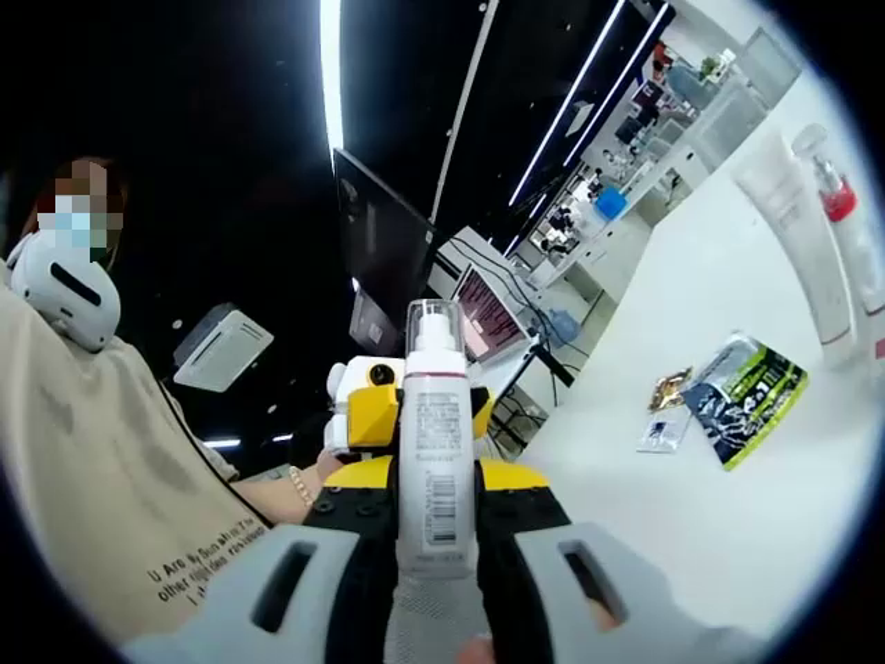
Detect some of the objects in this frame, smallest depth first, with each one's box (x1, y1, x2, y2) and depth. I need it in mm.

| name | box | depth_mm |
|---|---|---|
| white squeeze tube | [397, 300, 474, 578] | 100 |
| gold foil wrapper | [649, 367, 693, 412] | 295 |
| black monitor | [335, 149, 433, 331] | 689 |
| laptop | [452, 264, 531, 364] | 779 |
| blue bin | [596, 187, 626, 221] | 2290 |
| black monitor | [615, 118, 643, 145] | 3271 |

